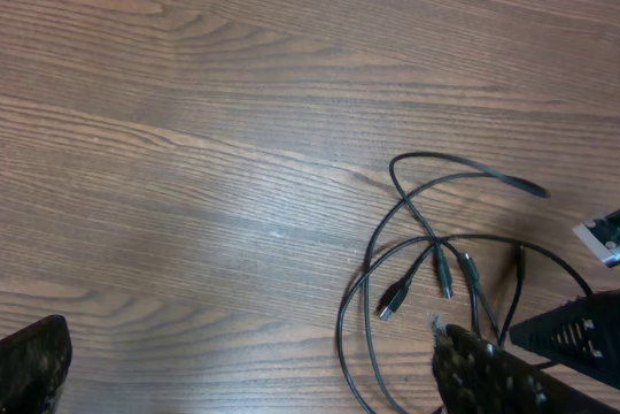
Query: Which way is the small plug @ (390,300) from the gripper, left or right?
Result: Looks like right.
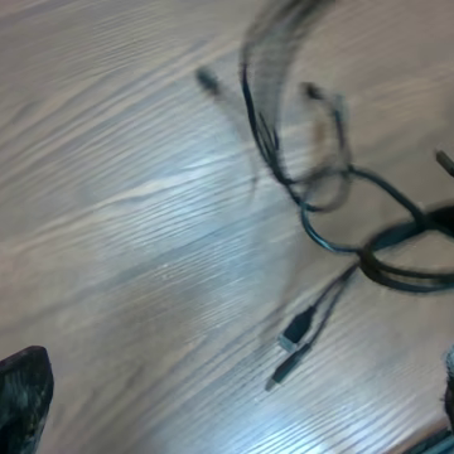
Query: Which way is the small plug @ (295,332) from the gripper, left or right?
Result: Looks like right.
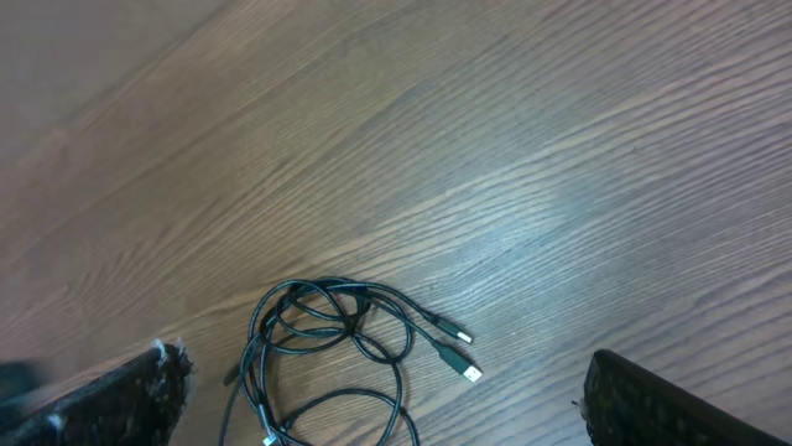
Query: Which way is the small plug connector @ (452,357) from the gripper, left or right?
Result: Looks like right.
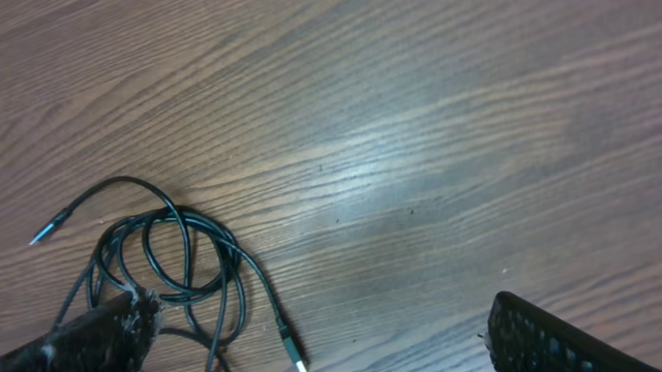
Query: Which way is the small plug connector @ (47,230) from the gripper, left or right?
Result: Looks like left.
